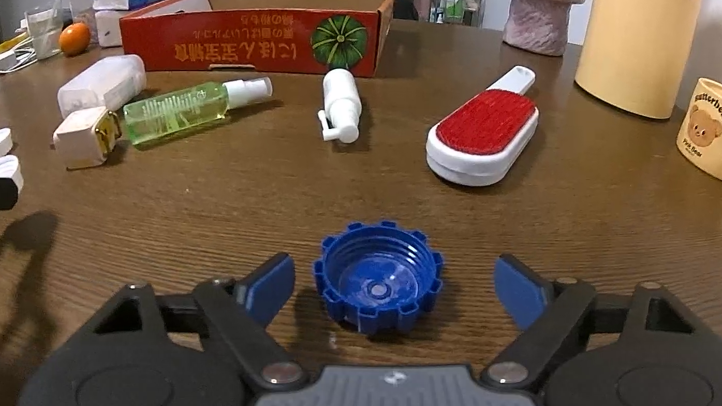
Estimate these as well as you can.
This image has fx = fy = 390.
- the red cardboard box distance from lens (cm): 36.2
- width of the blue ridged cap (cm): 5.0
- depth to the frosted plastic container seen at (109, 83) (cm): 27.7
- farther target (the blue ridged cap, the red-faced lint brush): red-faced lint brush
